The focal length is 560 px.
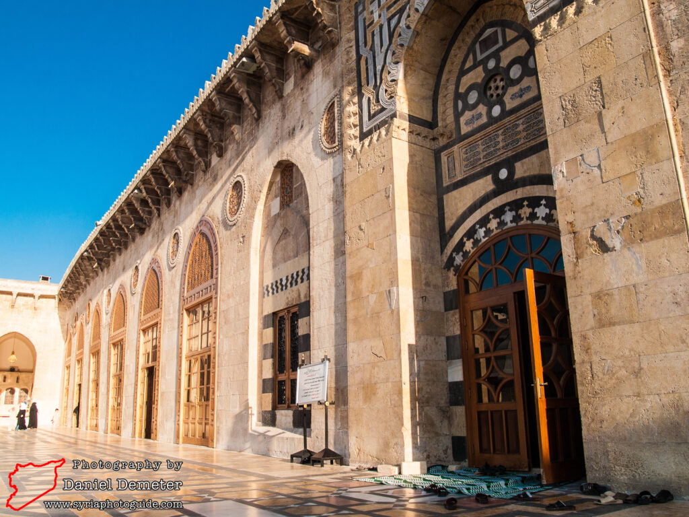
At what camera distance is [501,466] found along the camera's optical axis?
5504 millimetres

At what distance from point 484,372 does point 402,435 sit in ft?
3.63

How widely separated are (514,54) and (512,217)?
71.2 inches

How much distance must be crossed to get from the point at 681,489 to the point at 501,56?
460 cm

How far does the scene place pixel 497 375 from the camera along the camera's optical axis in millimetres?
5895

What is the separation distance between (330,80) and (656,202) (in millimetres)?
5591

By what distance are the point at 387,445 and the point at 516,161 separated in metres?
3.33

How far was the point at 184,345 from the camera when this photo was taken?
1269cm

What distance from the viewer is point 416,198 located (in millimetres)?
6746

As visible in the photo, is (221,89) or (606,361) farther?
(221,89)

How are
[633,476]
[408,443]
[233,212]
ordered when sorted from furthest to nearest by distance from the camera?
1. [233,212]
2. [408,443]
3. [633,476]

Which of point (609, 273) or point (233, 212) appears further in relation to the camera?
point (233, 212)

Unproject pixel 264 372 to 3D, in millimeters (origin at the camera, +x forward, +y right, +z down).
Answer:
(9367, -1322, 1891)

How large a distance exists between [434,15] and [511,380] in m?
4.31

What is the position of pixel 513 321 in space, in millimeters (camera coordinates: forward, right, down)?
(5723, 1707, 637)

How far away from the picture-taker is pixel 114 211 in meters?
17.7

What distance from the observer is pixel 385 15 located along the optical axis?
732cm

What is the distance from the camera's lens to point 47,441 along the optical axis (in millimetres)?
13789

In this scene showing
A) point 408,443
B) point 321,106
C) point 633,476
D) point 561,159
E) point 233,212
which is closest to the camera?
point 633,476

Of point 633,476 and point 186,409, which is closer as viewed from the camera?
point 633,476

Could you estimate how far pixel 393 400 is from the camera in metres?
6.13

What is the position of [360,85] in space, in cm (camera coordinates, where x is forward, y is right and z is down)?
(756, 22, -232)

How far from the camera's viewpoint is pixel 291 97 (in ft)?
31.4
